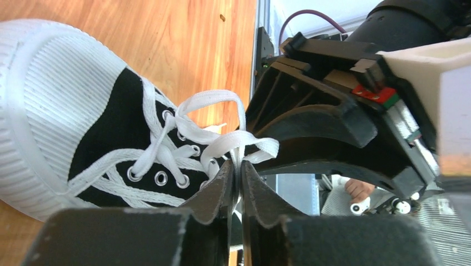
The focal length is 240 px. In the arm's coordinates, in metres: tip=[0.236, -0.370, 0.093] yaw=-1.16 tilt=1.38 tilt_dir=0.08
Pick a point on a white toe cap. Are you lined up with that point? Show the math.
White toe cap: at (50, 83)
Spot straight below the gripper: (237, 163)
Gap right in the image ≈ -0.089 m
Gap up in the image ≈ 0.023 m
Image right, in the arm's axes = (cos(yaw), sin(yaw)) = (cos(-1.16), sin(-1.16)) = (0.399, -0.917)
Image up, in the arm's axes = (-sin(yaw), cos(yaw)) = (0.917, 0.399)
Move = gap right * image right + gap up * image up = -0.089 * (0.399, -0.917) + 0.023 * (0.917, 0.399) = (-0.014, 0.091) m
New position = tip + move = (0.236, -0.370) + (-0.014, 0.091) = (0.222, -0.279) m
Distance to move = sqrt((-0.014)^2 + 0.091^2) = 0.092 m
Lined up (within 0.02 m)? 0.092 >= 0.02, so no
